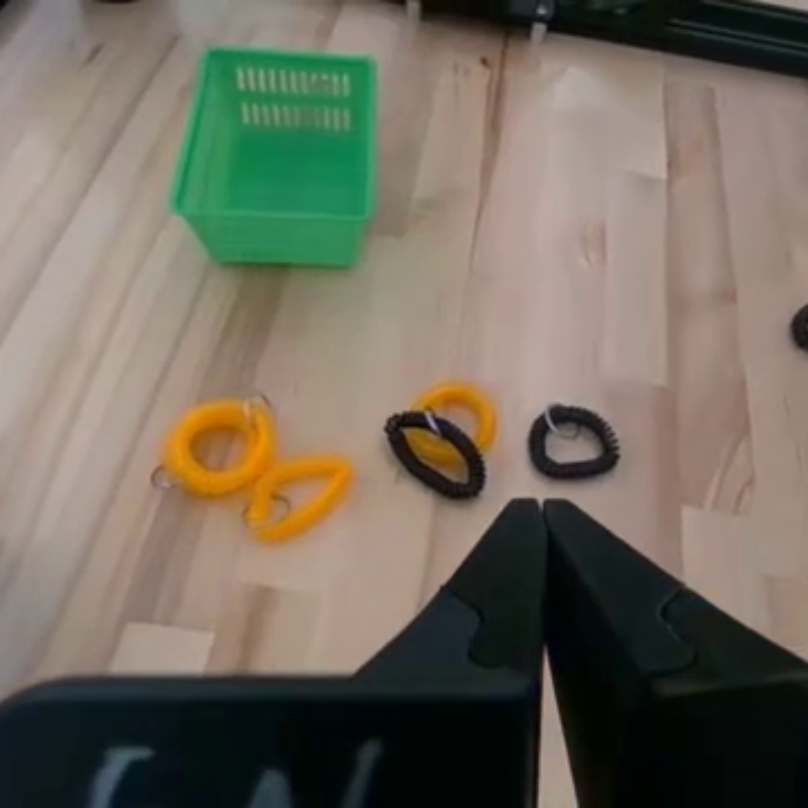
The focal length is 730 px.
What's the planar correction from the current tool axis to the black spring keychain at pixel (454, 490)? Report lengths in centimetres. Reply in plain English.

You'd move 2.3 cm to the left and 11.8 cm down.

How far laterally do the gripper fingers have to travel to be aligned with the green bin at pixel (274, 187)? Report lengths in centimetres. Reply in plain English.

Something like 15.0 cm to the left.

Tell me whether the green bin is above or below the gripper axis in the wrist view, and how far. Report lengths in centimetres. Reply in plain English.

That's 3.0 cm up, gripper frame.

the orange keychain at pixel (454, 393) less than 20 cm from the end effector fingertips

no

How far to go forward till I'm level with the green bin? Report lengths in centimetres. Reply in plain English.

Close to 42.0 cm.

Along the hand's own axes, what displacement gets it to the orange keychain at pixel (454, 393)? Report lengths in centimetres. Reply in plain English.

The hand-frame displacement from the fingertips to the orange keychain at pixel (454, 393) is 2.5 cm to the left, 8.0 cm down and 30.6 cm forward.

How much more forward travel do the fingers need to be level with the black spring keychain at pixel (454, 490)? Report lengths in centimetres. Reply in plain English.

25.7 cm or so.

